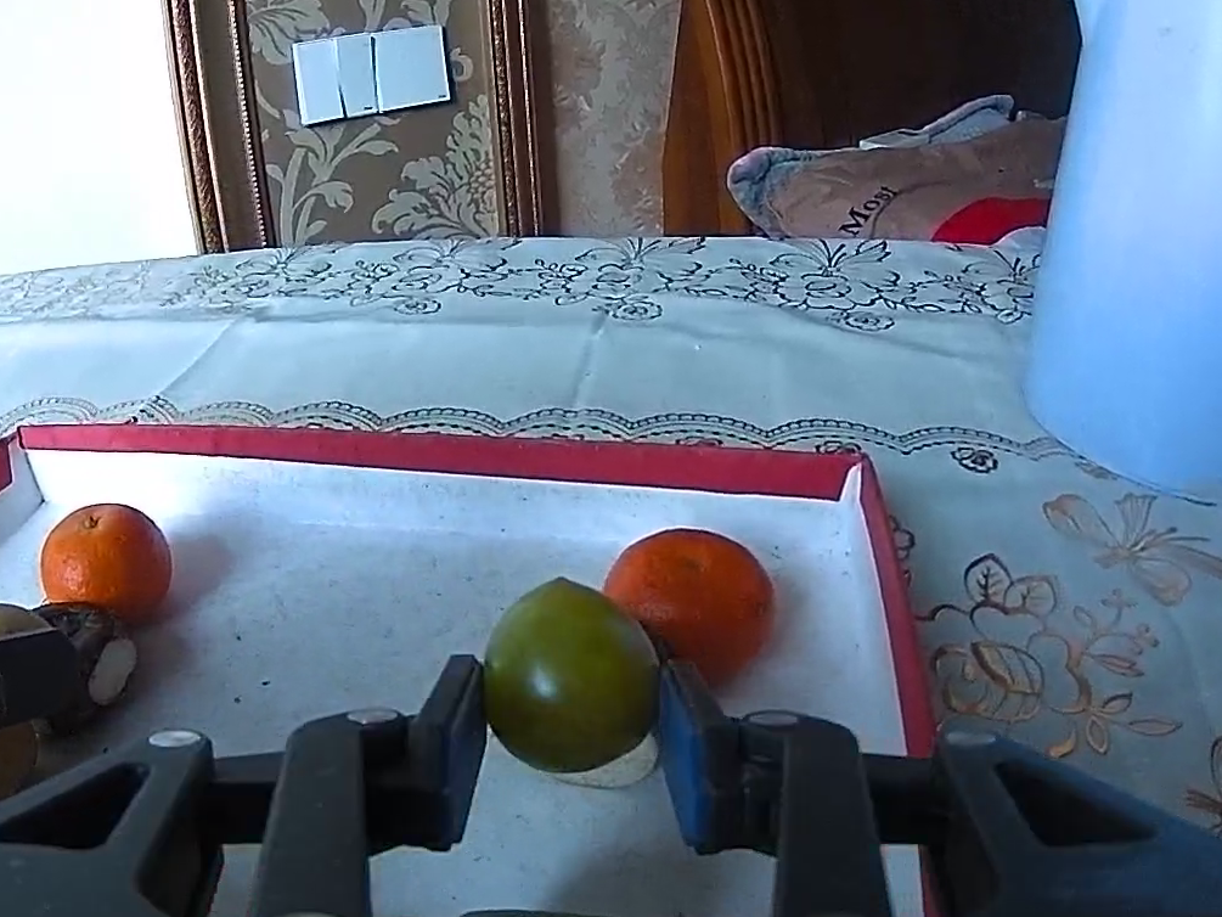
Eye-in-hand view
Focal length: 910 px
In a swap of the green fruit near column 567, row 665 and the pale blue Midea kettle, is the pale blue Midea kettle's trip across the image toward the right or left?
Answer: Left.
Using screen coordinates where y increases downward, is the dy needed to move a cursor from the green fruit near column 567, row 665 to the pale blue Midea kettle negative or positive?
Answer: Negative.
If depth is the z coordinate along the optical axis, pointing away from the lens, is the depth of the pale blue Midea kettle higher than that of the green fruit near column 567, row 665?
Answer: Yes.
To drag the pale blue Midea kettle away from the centre of the photo, which way should it be pulled, right or left?
Answer: Right.
